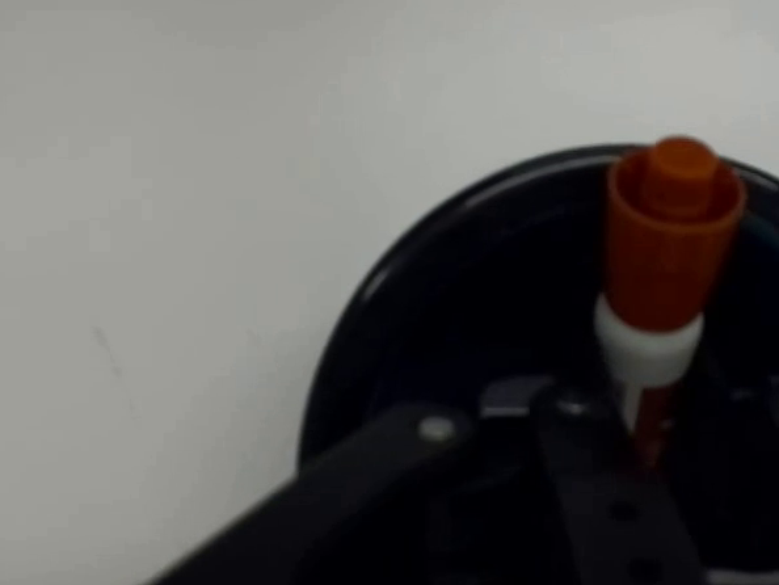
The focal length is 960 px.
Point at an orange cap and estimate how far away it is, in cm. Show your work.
Pixel: (676, 188)
Endpoints: (670, 329), (680, 136)
Apparent span = √((680 - 670)² + (329 - 136)²) = 193 px
Real span ≈ 2.7 cm
Depth = focal length · real span / apparent span = 960 · 2.7 / 193 = 13.4 cm
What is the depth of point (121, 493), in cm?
22.9
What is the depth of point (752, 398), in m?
0.129
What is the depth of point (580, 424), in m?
0.122
